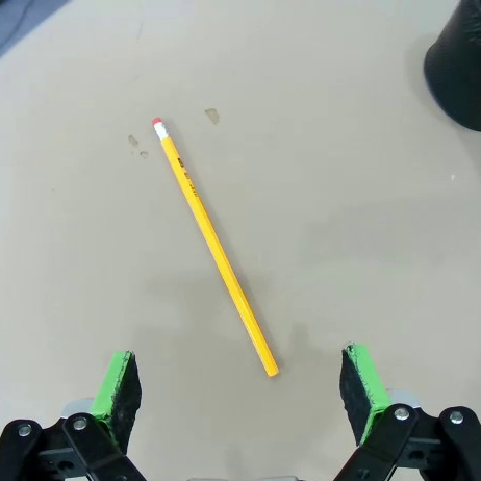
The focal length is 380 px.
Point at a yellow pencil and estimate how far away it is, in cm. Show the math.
Location: (213, 244)
Edges: (155, 118), (274, 375)
Size in the image = √((274 − 155)² + (375 − 118)²) = 283 px
Actual size ≈ 18.9 cm
Distance = focal length × actual size / size in the image = 380 × 18.9 / 283 = 25.4 cm
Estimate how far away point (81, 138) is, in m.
0.259
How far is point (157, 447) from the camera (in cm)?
24.3
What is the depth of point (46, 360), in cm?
25.6
